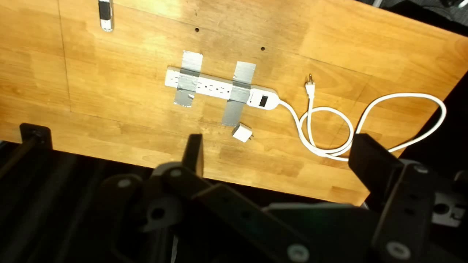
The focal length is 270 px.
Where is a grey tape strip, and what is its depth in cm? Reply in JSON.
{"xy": [192, 58], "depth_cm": 66.7}
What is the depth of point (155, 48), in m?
0.65
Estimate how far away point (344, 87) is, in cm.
70.9
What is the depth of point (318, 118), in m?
0.76
